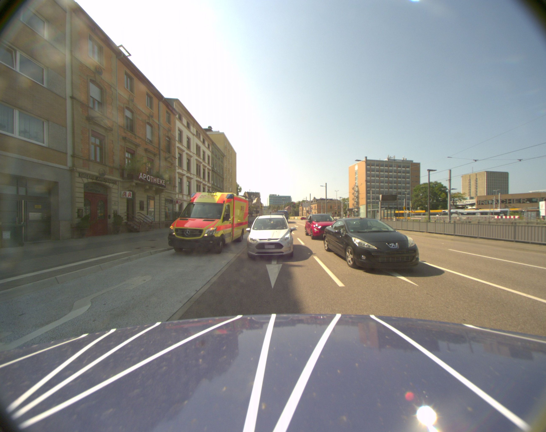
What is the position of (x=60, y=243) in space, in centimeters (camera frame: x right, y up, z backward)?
(-1242, -149, -1113)

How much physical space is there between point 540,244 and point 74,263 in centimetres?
1757

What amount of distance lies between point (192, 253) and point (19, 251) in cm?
788

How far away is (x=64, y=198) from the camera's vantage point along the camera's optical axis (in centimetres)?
1212

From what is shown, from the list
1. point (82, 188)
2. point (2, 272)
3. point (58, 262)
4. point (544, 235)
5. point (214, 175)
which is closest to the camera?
point (2, 272)

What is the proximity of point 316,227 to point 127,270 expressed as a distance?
29.4 feet

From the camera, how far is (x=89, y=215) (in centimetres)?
1385

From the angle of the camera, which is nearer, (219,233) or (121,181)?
(219,233)

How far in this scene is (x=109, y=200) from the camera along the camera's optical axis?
1521cm

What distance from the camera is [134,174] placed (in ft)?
54.6

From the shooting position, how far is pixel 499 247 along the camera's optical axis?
29.6 ft

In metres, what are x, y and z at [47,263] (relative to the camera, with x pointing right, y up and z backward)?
(-7.30, -1.47, -6.19)

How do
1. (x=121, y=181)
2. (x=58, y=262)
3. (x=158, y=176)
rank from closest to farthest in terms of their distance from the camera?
(x=58, y=262) → (x=121, y=181) → (x=158, y=176)

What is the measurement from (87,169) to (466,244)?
79.3 feet

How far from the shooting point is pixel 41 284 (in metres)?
4.13

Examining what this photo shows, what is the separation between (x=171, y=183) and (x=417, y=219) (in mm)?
42948

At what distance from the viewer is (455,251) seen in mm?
8542

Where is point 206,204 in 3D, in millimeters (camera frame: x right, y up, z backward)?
(-3012, 600, -8502)

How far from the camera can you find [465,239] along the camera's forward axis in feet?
36.4

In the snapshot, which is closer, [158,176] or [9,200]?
[9,200]

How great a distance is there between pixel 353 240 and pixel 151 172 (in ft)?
74.3

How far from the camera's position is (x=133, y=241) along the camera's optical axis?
12.3m

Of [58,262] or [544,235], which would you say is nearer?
[58,262]
